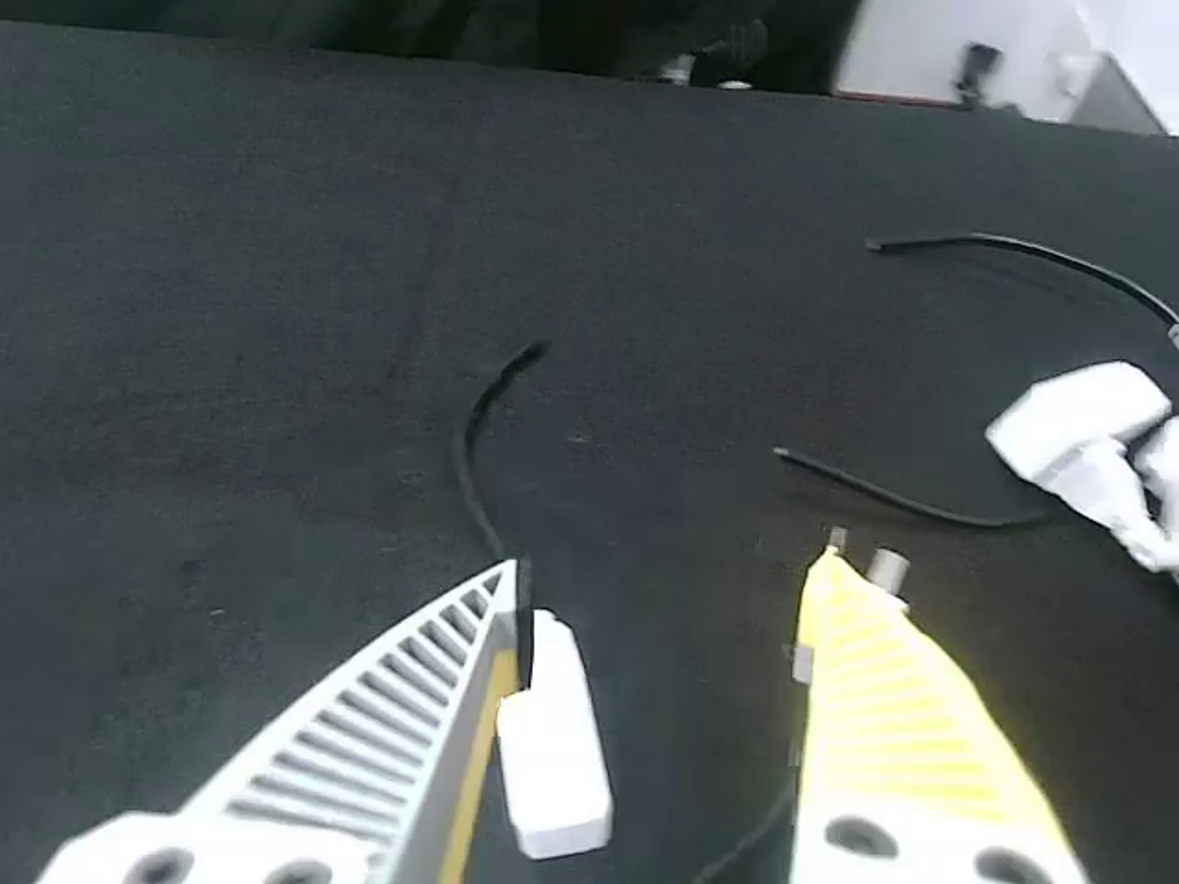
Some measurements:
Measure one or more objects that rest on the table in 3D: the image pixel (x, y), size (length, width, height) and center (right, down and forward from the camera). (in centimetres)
- white plastic block: [1056, 417], [4.8, 2.2, 3.3], [15.4, -0.4, 26.8] cm

